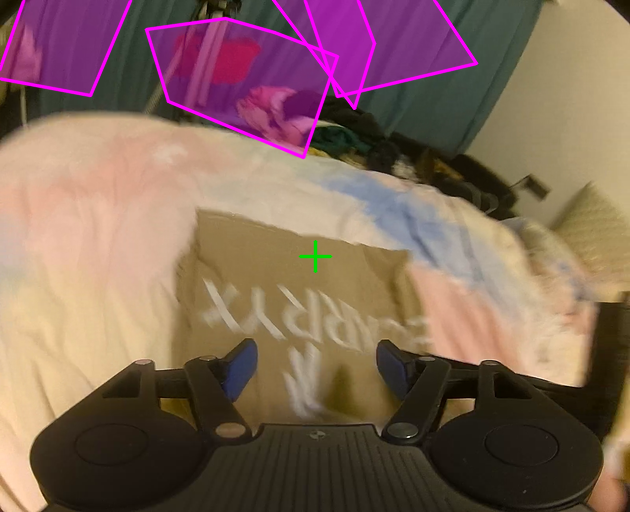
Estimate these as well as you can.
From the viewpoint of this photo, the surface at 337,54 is 124.4 cm away.
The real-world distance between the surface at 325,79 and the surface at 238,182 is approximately 131.7 cm.
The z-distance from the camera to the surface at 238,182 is 39.1 cm.
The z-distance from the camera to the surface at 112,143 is 32.4 cm.
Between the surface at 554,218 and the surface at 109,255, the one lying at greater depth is the surface at 554,218.
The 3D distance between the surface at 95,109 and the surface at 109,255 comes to 155.0 cm.
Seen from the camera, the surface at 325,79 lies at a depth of 133.6 cm.
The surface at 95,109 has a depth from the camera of 104.1 cm.
